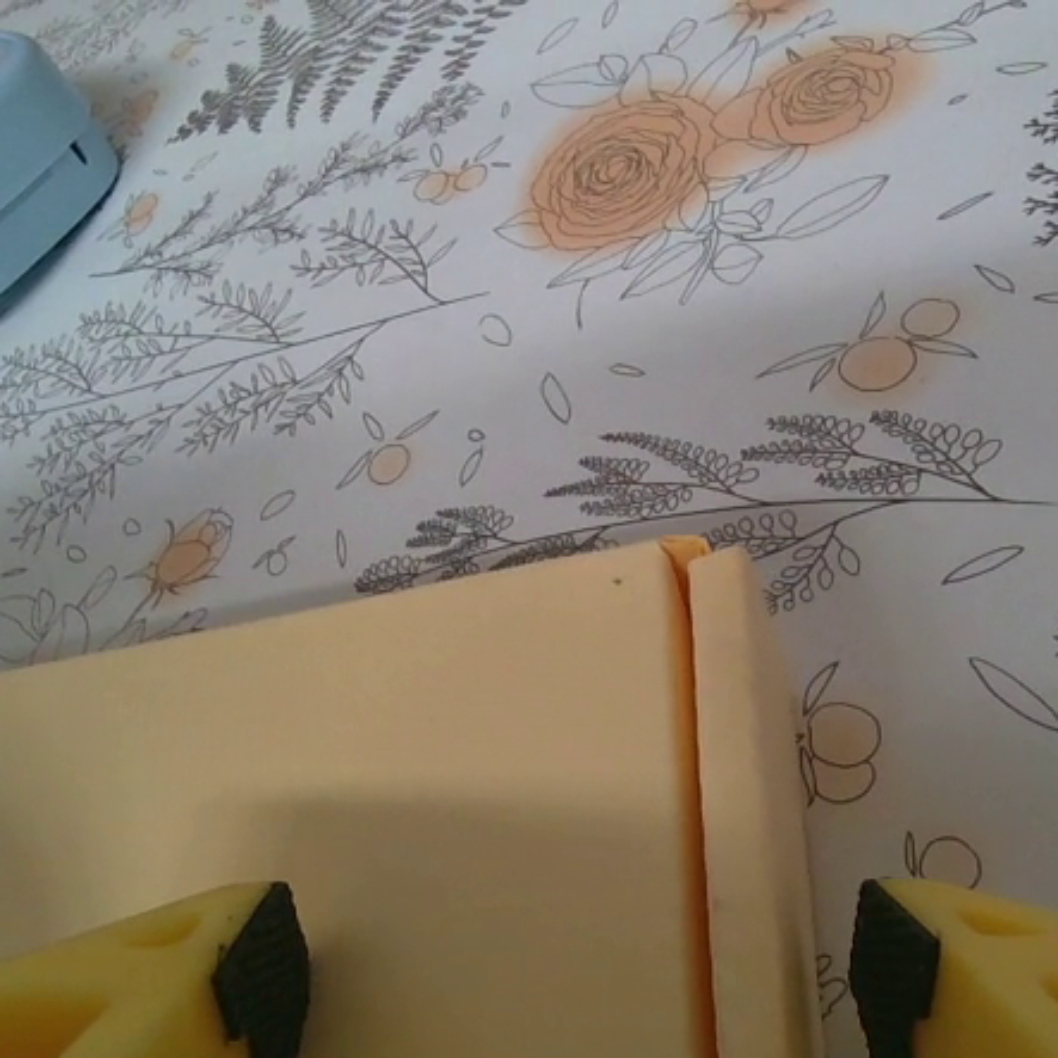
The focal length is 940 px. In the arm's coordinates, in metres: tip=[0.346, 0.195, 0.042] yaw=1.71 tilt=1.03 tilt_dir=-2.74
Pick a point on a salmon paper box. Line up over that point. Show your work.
Salmon paper box: at (519, 786)
Spot straight below the gripper: (582, 927)
Offset right in the image ~ -0.005 m
Offset up in the image ~ 0.014 m
Image right, in the arm's axes = (cos(yaw), sin(yaw)) = (cos(1.71), sin(1.71)) = (-0.139, 0.990)
Image up, in the arm's axes = (-sin(yaw), cos(yaw)) = (-0.990, -0.139)
Move = offset right * image right + offset up * image up = -0.005 * (-0.139, 0.990) + 0.014 * (-0.990, -0.139) = (-0.013, -0.007) m
New position = tip + move = (0.346, 0.195) + (-0.013, -0.007) = (0.333, 0.188) m
Distance to move = sqrt((-0.013)**2 + (-0.007)**2) = 0.015 m
Lined up to begin with (within 0.02 m)? 0.015 < 0.02, so yes
